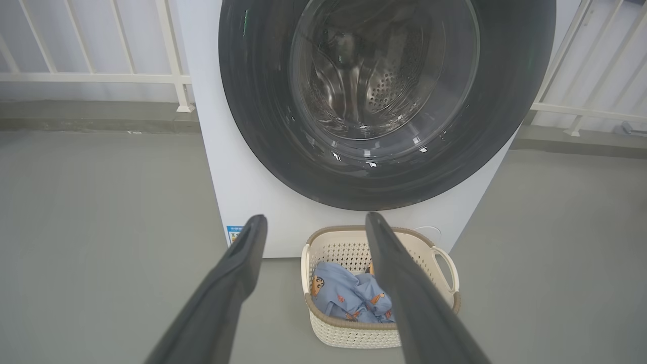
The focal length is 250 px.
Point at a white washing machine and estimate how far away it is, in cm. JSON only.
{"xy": [432, 71], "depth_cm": 42.4}
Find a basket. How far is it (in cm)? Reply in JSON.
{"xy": [337, 244], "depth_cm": 56.9}
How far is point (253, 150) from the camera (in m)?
0.402
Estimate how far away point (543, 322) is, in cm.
53.2
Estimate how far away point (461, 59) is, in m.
0.385
